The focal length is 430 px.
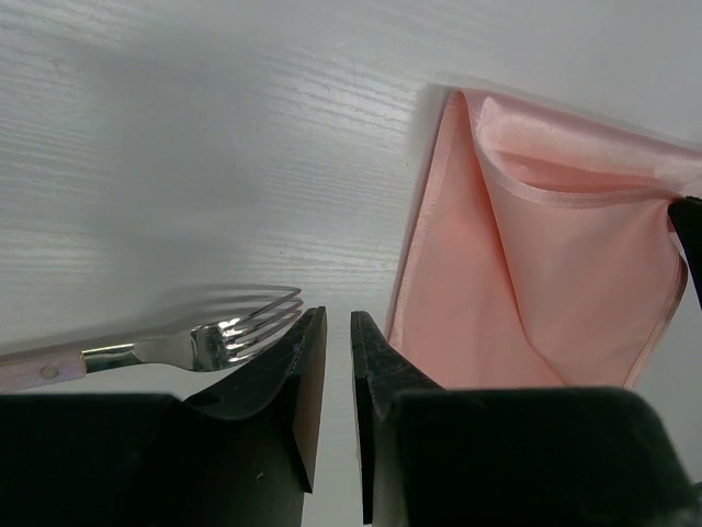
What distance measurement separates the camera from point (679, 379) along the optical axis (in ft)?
1.428

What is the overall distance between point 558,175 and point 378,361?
0.212 metres

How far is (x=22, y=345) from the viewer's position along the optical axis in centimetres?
17.7

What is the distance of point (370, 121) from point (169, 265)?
113 mm

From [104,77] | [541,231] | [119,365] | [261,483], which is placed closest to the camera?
[261,483]

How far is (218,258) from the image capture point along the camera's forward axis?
0.197 m

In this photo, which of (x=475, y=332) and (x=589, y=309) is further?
(x=589, y=309)

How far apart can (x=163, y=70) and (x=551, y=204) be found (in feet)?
0.711

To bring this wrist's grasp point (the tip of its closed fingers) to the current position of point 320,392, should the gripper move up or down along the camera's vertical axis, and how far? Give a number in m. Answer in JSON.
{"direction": "down", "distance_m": 0.024}

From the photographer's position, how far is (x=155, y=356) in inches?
7.55

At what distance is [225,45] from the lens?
0.167 m

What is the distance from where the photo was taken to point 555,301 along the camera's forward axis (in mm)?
296

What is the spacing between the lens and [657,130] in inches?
11.24

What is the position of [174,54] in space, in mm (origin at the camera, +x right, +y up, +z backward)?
(-68, 82, -161)

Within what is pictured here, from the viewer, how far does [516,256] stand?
263mm

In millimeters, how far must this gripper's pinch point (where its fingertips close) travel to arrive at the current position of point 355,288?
85

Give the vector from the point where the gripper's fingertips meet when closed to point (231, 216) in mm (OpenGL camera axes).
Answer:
(-49, 40, -43)

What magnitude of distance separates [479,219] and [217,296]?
151 millimetres

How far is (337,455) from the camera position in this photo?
27.6 centimetres

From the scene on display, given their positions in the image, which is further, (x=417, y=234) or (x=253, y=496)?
(x=417, y=234)

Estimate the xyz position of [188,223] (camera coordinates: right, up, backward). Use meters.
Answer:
(-0.072, 0.020, -0.186)

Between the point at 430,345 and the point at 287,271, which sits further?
the point at 430,345

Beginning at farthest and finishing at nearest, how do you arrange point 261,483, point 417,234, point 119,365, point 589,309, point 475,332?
point 589,309 → point 475,332 → point 417,234 → point 119,365 → point 261,483

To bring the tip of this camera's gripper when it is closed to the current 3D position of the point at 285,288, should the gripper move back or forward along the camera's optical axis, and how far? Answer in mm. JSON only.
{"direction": "forward", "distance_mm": 67}

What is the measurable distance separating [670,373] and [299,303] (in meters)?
0.416

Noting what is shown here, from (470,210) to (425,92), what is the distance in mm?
70

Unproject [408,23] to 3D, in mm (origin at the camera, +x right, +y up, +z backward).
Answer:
(25, 111, -193)
